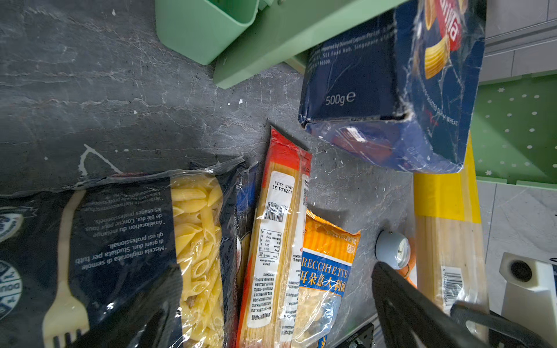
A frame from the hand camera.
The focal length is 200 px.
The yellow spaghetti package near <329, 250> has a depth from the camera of 0.310 meters.
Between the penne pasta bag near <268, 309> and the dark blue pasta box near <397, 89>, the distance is 0.238 meters.
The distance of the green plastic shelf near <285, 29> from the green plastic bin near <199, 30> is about 0.070 meters.
